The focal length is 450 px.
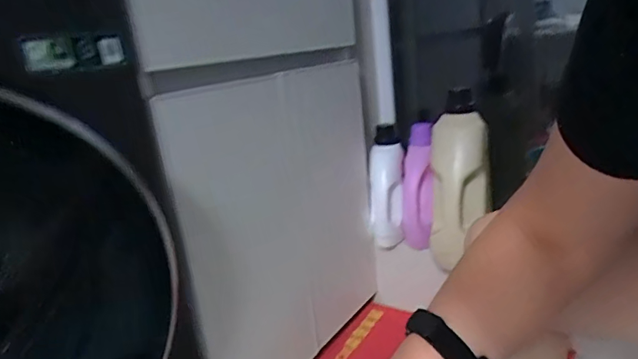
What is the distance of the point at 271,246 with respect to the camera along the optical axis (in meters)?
1.074

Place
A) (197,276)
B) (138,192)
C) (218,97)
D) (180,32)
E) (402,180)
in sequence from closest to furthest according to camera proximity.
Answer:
(180,32) → (138,192) → (218,97) → (197,276) → (402,180)

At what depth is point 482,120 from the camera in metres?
0.973

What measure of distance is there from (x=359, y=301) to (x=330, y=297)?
117 mm

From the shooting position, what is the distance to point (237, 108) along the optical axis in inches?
29.51

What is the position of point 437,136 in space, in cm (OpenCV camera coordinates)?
(25.8, -9.4, 97.3)

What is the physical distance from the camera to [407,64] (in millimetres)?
1318

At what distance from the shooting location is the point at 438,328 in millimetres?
354

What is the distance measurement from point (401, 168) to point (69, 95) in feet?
2.542

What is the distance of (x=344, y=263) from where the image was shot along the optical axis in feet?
4.116

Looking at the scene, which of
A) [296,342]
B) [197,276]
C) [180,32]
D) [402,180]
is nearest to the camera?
[180,32]

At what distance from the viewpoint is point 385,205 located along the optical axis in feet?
3.624

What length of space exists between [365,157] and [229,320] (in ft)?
1.762

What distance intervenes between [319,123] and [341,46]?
0.192m

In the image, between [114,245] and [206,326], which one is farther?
[206,326]

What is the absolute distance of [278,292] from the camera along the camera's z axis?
1156 millimetres

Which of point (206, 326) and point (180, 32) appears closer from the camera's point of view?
point (180, 32)

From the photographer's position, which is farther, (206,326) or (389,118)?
(389,118)

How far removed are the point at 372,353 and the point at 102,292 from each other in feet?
2.076

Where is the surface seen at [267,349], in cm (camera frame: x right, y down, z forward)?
(-13.7, 45.1, 118.6)

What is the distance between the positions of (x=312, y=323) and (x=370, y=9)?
875 millimetres

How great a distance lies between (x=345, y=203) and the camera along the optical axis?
116.9cm

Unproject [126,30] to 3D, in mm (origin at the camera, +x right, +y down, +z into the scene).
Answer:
(-216, -167, 501)
